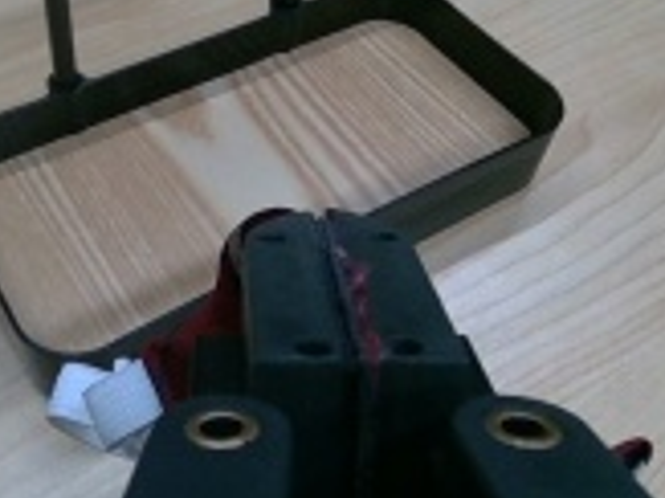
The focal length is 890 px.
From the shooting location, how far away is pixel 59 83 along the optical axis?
0.286m

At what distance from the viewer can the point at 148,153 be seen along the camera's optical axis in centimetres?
30.2

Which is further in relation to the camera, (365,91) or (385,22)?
(385,22)

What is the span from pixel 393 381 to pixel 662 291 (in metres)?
0.246

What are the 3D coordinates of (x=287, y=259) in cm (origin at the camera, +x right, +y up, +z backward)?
(-0.5, -0.1, -10.3)

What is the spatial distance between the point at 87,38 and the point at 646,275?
0.747ft

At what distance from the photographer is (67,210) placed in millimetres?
281

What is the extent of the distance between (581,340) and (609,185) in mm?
71

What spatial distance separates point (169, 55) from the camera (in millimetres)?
306

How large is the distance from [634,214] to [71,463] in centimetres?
21.0

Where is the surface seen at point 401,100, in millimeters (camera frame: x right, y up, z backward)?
(25, 56, -335)

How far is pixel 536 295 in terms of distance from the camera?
11.72 inches

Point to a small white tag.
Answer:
(104,402)

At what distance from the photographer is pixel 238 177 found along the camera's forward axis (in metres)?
0.300

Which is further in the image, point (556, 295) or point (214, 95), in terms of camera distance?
point (214, 95)

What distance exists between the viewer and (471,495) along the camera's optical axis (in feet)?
0.230

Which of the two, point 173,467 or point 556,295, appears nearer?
point 173,467

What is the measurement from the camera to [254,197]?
0.970 ft
